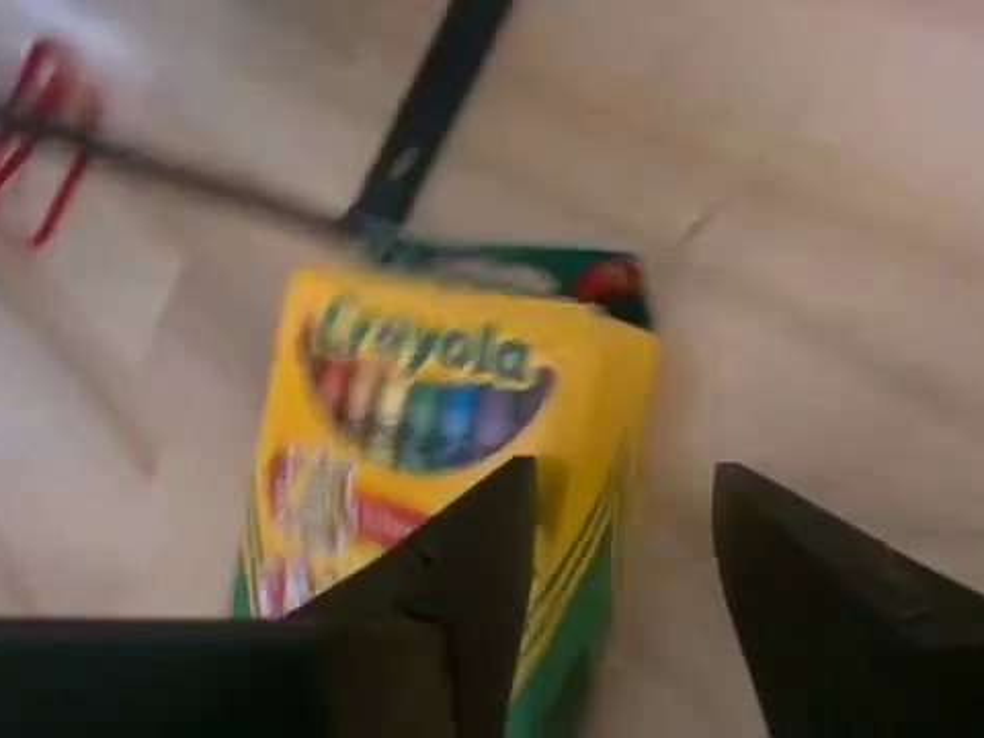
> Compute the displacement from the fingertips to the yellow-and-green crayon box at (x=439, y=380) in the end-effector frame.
3.3 centimeters left, then 1.5 centimeters up, then 1.0 centimeters forward
